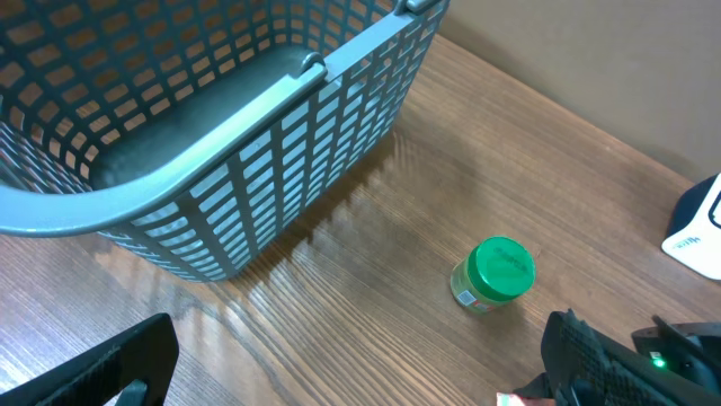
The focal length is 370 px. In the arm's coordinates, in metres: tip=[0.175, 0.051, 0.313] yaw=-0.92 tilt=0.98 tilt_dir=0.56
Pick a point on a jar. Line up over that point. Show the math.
Jar: at (493, 275)
Spot straight below the gripper: (318, 390)
Gap right in the image ≈ 0.170 m
Gap up in the image ≈ 0.103 m
Image right, in the arm's axes = (cos(yaw), sin(yaw)) = (cos(-0.92), sin(-0.92)) = (0.606, -0.796)
Image up, in the arm's axes = (-sin(yaw), cos(yaw)) = (0.796, 0.606)
Move = gap right × image right + gap up × image up = 0.170 × (0.606, -0.796) + 0.103 × (0.796, 0.606) = (0.185, -0.073) m
New position = tip + move = (0.175, 0.051) + (0.185, -0.073) = (0.360, -0.022) m
Distance to move = √(0.185² + (-0.073)²) = 0.199 m
Lined up before moving (within 0.02 m)? 0.199 ≥ 0.02, so no
